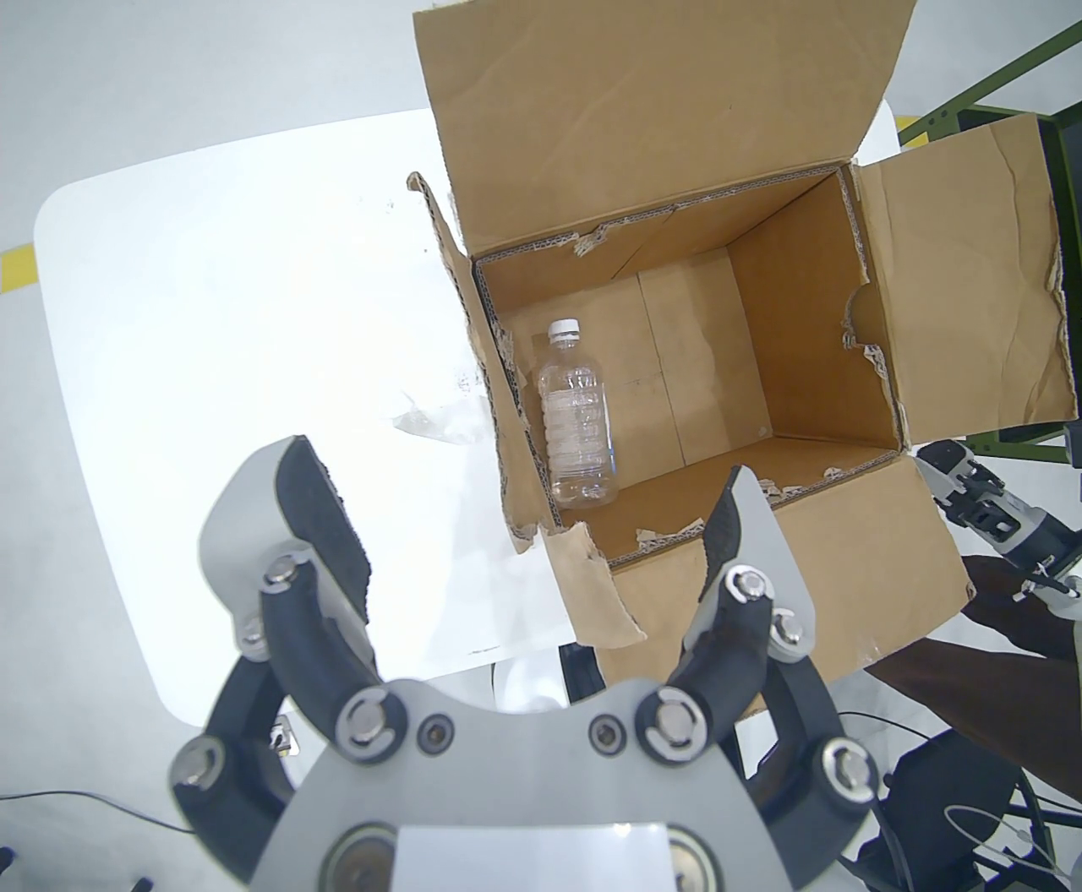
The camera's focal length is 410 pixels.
Please estimate the real-world length of the bottle near column 579, row 416, taking its longest visible dimension. Answer in m.

0.182 meters

Could you tell me the width of the bottle near column 579, row 416? Answer in m.

0.061 meters

Range to the box near column 642, row 111? Answer in m.

0.215 meters

